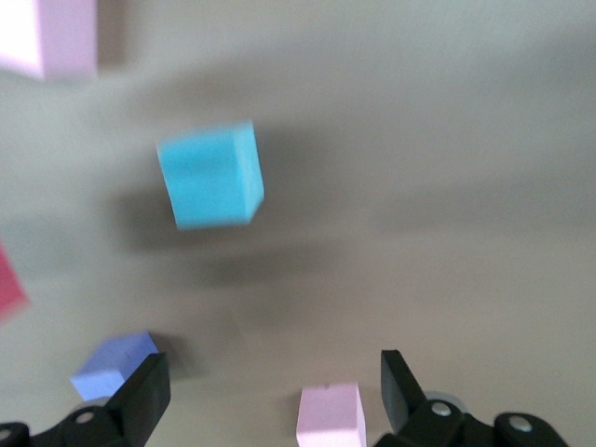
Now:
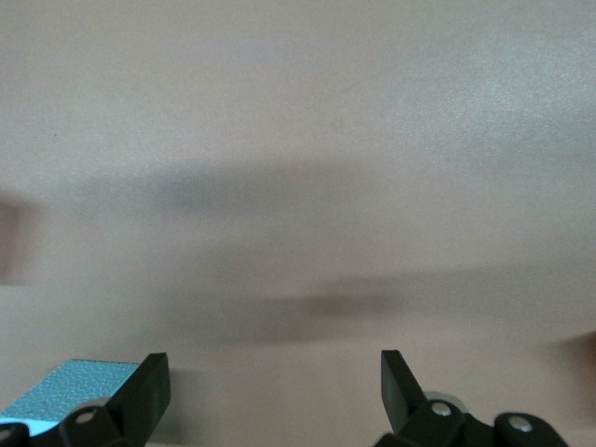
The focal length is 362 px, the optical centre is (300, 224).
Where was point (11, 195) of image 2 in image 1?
out of view
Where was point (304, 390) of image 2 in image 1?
[402, 109]
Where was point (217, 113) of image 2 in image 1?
out of view
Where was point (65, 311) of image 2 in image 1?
[176, 73]
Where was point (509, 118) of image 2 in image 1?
out of view
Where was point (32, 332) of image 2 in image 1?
[147, 102]
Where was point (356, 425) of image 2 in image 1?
[449, 135]
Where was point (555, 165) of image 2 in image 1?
out of view
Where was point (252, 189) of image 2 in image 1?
out of view
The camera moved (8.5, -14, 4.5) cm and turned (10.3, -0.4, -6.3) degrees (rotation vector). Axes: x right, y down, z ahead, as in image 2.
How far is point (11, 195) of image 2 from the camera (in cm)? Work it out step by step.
In image 1: out of view, so can't triangulate
Depth by eye ≈ 24.6 cm
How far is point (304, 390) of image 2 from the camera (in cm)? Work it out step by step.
In image 1: (402, 109)
Lens distortion: small
With the camera's turn undone = (402, 109) rotated by (-10.3, 0.4, 6.3) degrees = (409, 189)
Parallax in y = 189 - 390 = -201 px
Pixels from centre = 189 - 224 = -35 px
Depth = (focal length · move down - pixels from centre · move ahead) / parallax = (362 · (-14) - (-35) · 4.5) / (-201) = (-5068 - (-157.5)) / (-201) = -4910.5 / (-201) = 24.4 cm
